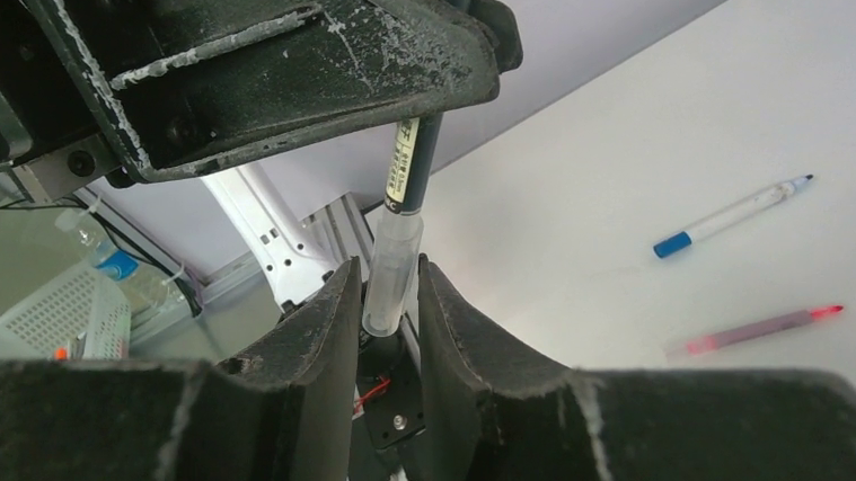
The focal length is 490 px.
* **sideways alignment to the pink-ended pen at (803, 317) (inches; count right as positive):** 13.5
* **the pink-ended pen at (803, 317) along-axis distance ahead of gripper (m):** 0.103
